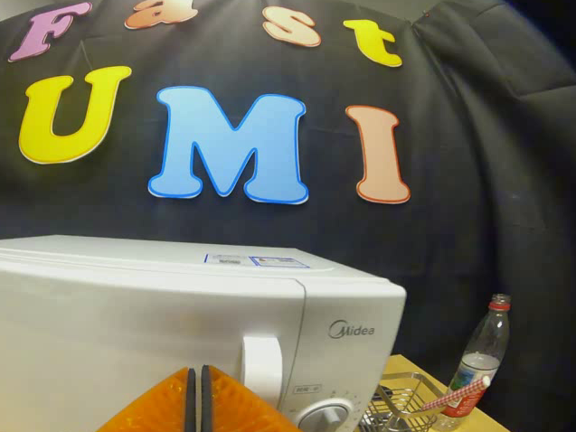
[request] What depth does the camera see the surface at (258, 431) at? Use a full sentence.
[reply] The surface at (258, 431) is at a depth of 3.0 in.
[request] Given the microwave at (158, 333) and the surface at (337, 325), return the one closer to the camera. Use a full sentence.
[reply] Of the microwave at (158, 333) and the surface at (337, 325), the lower depth value goes to the microwave at (158, 333).
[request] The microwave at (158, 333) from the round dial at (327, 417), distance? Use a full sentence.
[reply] The distance from the microwave at (158, 333) to the round dial at (327, 417) is 5.0 in.
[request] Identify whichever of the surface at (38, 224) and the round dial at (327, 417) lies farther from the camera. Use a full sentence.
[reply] Of the surface at (38, 224) and the round dial at (327, 417), the camera is farther from the surface at (38, 224).
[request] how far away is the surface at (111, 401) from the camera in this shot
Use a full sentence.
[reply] The estimated depth of the surface at (111, 401) from the camera is 5.0 in.
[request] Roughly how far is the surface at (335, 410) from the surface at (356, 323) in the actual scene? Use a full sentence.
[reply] Between the surface at (335, 410) and the surface at (356, 323), the distance is 2.9 in.
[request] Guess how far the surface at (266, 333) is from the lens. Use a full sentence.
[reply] Relative to the camera, the surface at (266, 333) sits at a depth of 5.9 in.
